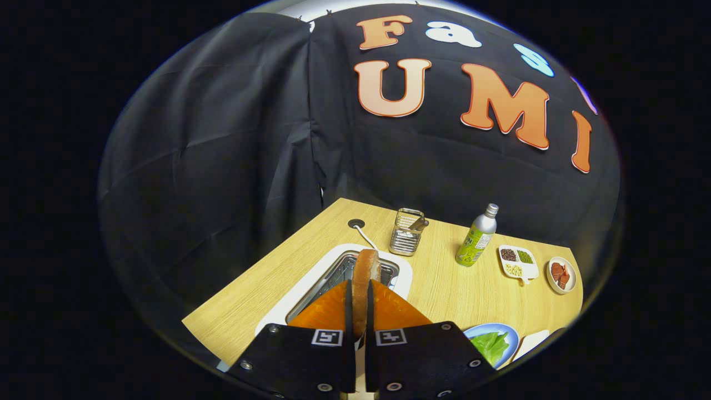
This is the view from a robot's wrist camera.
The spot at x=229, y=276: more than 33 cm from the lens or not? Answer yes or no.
Yes.
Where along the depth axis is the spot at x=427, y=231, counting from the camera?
55.2 cm.
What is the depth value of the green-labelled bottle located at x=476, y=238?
35.7 cm.
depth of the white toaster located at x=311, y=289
17.8 cm.
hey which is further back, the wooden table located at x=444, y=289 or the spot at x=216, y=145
The spot at x=216, y=145.
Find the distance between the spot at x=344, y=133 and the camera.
80.3 cm.
